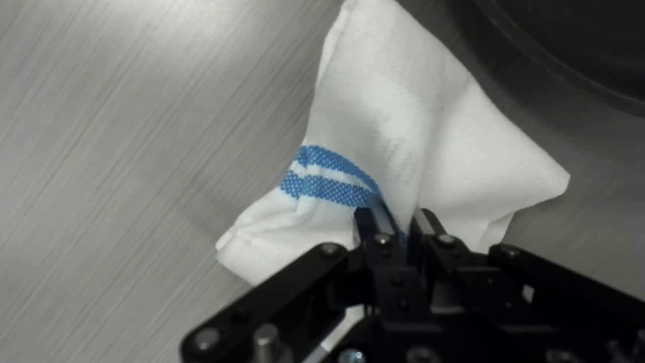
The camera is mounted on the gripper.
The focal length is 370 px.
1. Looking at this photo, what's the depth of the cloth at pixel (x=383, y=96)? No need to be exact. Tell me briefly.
Around 15 centimeters.
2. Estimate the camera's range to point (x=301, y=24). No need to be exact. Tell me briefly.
20 centimeters from the camera.
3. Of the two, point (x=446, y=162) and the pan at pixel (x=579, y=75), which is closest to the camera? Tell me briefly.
The pan at pixel (x=579, y=75).
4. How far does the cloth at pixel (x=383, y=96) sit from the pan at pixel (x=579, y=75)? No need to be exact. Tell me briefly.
Straight line: 7 centimeters.
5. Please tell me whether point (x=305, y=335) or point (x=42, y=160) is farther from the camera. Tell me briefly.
I'd go with point (x=42, y=160).
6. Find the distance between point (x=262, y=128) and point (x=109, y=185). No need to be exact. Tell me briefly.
Close to 10 centimeters.
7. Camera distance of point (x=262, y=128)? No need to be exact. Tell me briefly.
21 centimeters or so.
